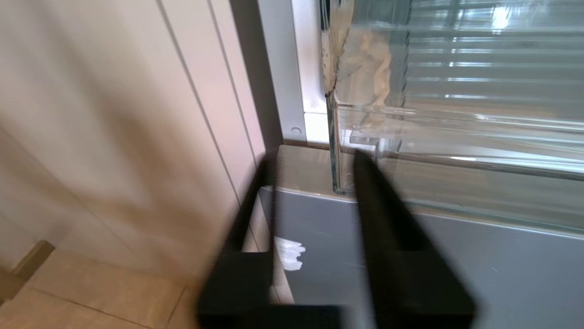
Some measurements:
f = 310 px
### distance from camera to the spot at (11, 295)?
111.0 centimetres

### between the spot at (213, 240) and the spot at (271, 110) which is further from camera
the spot at (213, 240)

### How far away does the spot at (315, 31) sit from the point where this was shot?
27.9 centimetres

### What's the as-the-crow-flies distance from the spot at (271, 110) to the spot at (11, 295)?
134.9 centimetres

